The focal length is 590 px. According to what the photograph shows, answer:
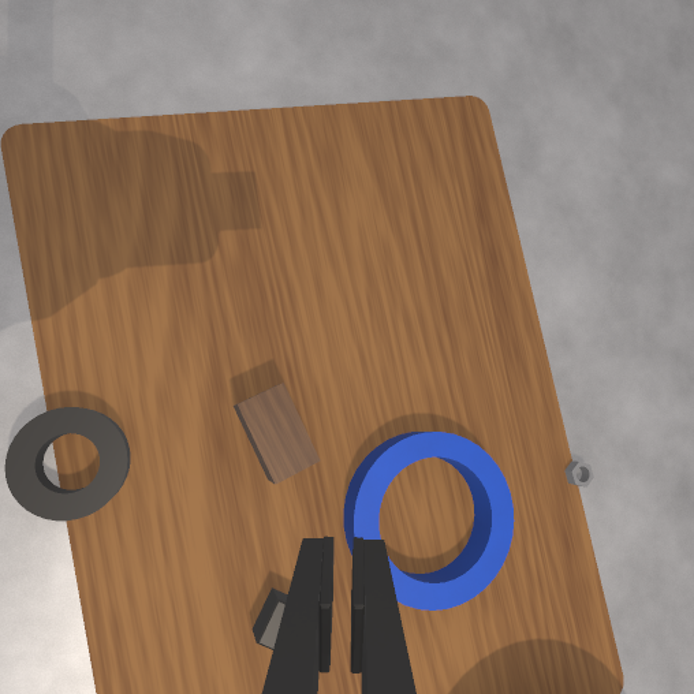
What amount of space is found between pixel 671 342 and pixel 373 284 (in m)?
0.25

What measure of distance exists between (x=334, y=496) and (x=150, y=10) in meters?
0.34

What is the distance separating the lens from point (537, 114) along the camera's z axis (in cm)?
45.3

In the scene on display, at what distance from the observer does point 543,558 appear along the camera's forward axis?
405 millimetres

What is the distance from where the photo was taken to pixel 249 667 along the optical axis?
34.7 cm

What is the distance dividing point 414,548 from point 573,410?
15.5cm

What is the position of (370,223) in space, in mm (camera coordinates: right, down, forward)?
(16, -85, 403)

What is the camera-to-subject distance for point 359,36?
421 millimetres

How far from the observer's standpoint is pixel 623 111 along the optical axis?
1.563 ft

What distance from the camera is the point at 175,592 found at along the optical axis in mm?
341

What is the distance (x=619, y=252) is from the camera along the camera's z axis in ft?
1.50

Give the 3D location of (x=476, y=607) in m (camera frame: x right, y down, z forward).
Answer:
(0.085, 0.172, 0.388)

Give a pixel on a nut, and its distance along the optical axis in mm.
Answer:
(585, 473), 418 mm

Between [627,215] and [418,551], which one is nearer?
[418,551]

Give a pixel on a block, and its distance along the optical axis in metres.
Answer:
[276, 433], 0.336 metres

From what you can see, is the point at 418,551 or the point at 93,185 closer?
the point at 93,185

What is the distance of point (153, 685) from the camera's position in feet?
1.09

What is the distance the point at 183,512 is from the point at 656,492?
13.43 inches
